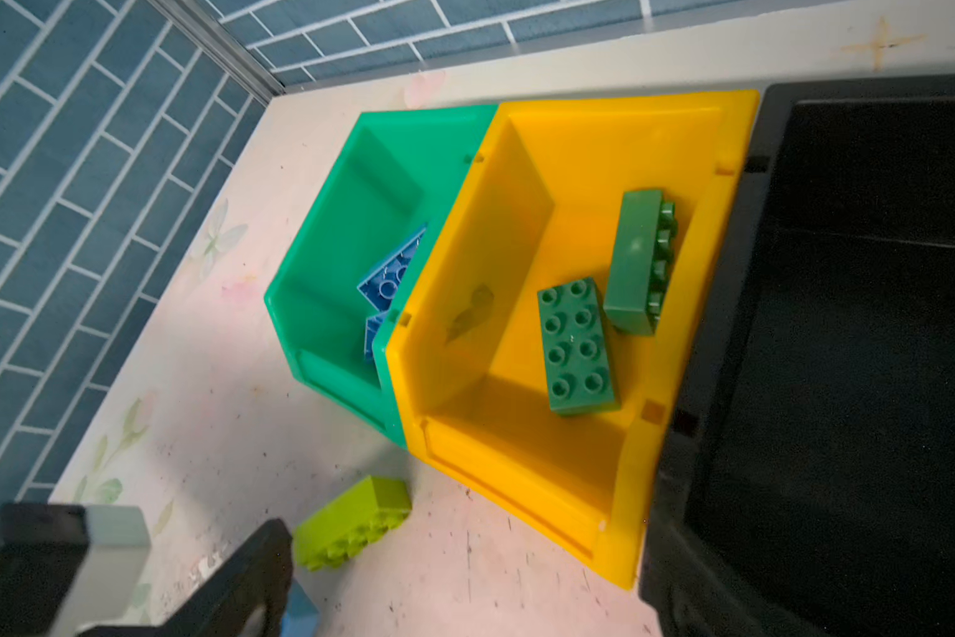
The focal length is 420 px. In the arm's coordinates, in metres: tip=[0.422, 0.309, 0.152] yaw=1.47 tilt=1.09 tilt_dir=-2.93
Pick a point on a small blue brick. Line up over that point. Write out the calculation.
Small blue brick: pixel (378, 286)
Spot straight below the gripper: (584, 549)
Gap right in the image ≈ -0.125 m
Gap up in the image ≈ 0.156 m
Image right, in the arm's axes = (cos(yaw), sin(yaw)) = (cos(1.47), sin(1.47)) = (0.101, 0.995)
Image up, in the arm's axes = (-sin(yaw), cos(yaw)) = (-0.995, 0.101)
Move = gap right × image right + gap up × image up = -0.125 × (0.101, 0.995) + 0.156 × (-0.995, 0.101) = (-0.168, -0.109) m
Goal = tip + move = (0.422, 0.309) + (-0.168, -0.109) = (0.254, 0.200) m
Length of the move = √((-0.168)² + (-0.109)²) = 0.200 m
Lined up to begin with (within 0.02 m)? 0.200 ≥ 0.02, so no
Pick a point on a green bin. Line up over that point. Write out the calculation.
Green bin: pixel (395, 179)
Spot straight below the gripper: (584, 549)
Gap right in the image ≈ -0.107 m
Gap up in the image ≈ 0.235 m
Image right, in the arm's axes = (cos(yaw), sin(yaw)) = (cos(1.47), sin(1.47)) = (0.101, 0.995)
Image up, in the arm's axes = (-sin(yaw), cos(yaw)) = (-0.995, 0.101)
Move = gap right × image right + gap up × image up = -0.107 × (0.101, 0.995) + 0.235 × (-0.995, 0.101) = (-0.245, -0.083) m
Goal = tip + move = (0.422, 0.309) + (-0.245, -0.083) = (0.177, 0.226) m
Length of the move = √((-0.245)² + (-0.083)²) = 0.259 m
Lined up to begin with (within 0.02 m)? 0.259 ≥ 0.02, so no
